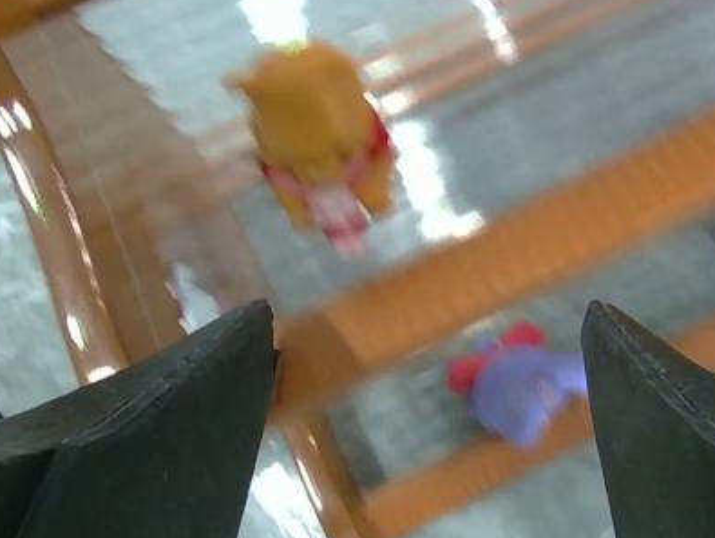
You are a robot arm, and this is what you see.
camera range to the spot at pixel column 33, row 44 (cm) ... 18.3
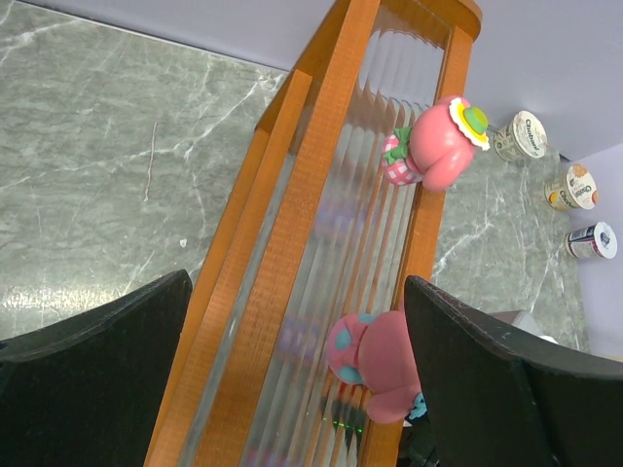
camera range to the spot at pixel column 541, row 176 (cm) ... 79.3
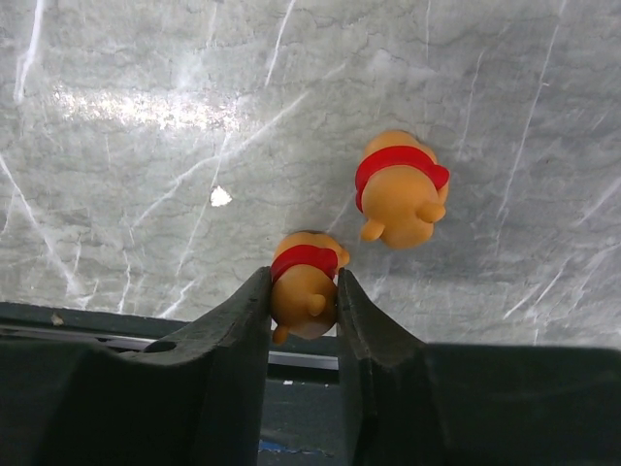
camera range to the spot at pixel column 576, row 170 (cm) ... 14.8
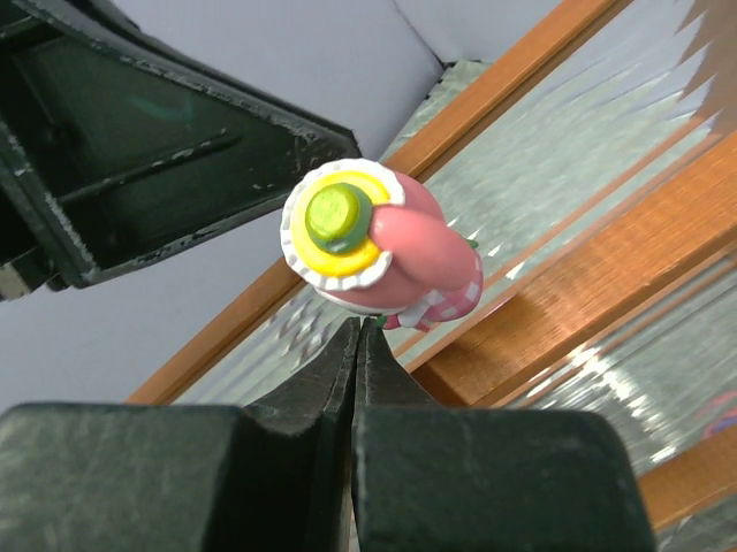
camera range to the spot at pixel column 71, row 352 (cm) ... 56.5
